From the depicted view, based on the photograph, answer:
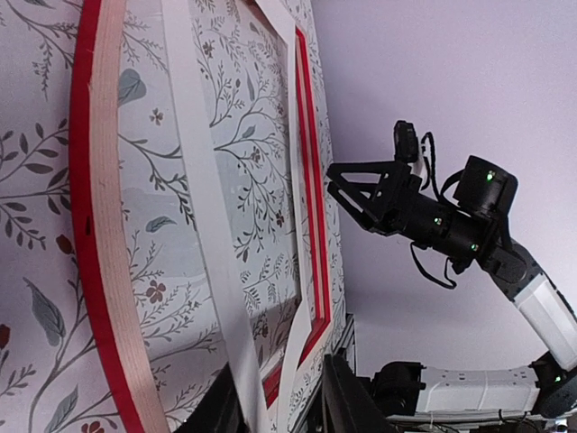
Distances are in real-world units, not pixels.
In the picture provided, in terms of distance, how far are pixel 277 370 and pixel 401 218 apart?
204 mm

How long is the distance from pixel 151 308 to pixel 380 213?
0.23m

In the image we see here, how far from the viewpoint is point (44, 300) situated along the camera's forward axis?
9.7 centimetres

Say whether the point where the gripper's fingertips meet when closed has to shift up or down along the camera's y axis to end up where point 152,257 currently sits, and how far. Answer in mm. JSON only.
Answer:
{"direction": "up", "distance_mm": 26}

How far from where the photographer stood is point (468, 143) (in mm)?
509

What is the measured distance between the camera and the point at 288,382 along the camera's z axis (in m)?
0.31

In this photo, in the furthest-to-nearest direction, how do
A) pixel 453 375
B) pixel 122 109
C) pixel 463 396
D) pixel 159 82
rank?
pixel 453 375, pixel 463 396, pixel 159 82, pixel 122 109

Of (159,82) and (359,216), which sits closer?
(159,82)

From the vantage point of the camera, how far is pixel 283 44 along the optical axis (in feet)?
1.20

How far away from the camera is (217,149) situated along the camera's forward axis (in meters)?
0.23

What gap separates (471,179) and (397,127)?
0.11 m

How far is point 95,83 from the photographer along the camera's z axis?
0.11 metres

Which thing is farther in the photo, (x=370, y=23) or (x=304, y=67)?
(x=370, y=23)

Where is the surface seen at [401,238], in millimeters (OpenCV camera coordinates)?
(229, 52, 577)

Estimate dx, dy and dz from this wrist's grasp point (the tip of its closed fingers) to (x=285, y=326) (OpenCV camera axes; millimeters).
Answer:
(-1, 71, 222)

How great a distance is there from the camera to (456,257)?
326mm

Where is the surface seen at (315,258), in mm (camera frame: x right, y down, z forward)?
(40, 62, 405)

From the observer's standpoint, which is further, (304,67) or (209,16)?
(304,67)

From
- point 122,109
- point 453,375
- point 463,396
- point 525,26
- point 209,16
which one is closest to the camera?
point 122,109

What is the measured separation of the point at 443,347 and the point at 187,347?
23.75 inches

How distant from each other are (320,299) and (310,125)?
23.7cm

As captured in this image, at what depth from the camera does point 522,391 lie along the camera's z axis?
11.93 inches

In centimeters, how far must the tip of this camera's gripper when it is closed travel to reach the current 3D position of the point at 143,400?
8.4

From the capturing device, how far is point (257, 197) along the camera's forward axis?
0.918 feet

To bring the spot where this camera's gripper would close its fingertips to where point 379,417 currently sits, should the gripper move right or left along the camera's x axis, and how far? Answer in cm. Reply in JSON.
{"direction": "right", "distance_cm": 2.1}

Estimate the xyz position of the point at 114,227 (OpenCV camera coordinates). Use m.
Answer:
(-0.074, 0.007, 0.119)

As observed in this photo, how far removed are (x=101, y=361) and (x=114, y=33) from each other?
0.16 meters
